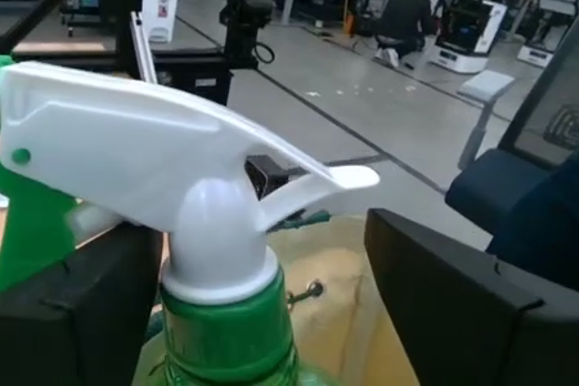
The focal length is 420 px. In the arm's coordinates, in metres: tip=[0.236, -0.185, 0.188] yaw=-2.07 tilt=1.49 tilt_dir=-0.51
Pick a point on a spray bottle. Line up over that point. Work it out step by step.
Spray bottle: pixel (189, 232)
Going straight down, the gripper lands at: (268, 231)
Offset right in the image ~ -0.021 m
Offset up in the image ~ -0.015 m
Image right, in the arm's axes = (cos(yaw), sin(yaw)) = (cos(-2.07), sin(-2.07)) = (-0.479, -0.878)
Image up, in the arm's axes = (-sin(yaw), cos(yaw)) = (0.878, -0.479)
Move = offset right * image right + offset up * image up = -0.021 * (-0.479, -0.878) + (-0.015) * (0.878, -0.479) = (-0.003, 0.026) m
New position = tip + move = (0.236, -0.185) + (-0.003, 0.026) = (0.233, -0.159) m
Length of the move = sqrt((-0.003)**2 + 0.026**2) = 0.026 m
Lined up to begin with (within 0.02 m)? 0.026 >= 0.02, so no
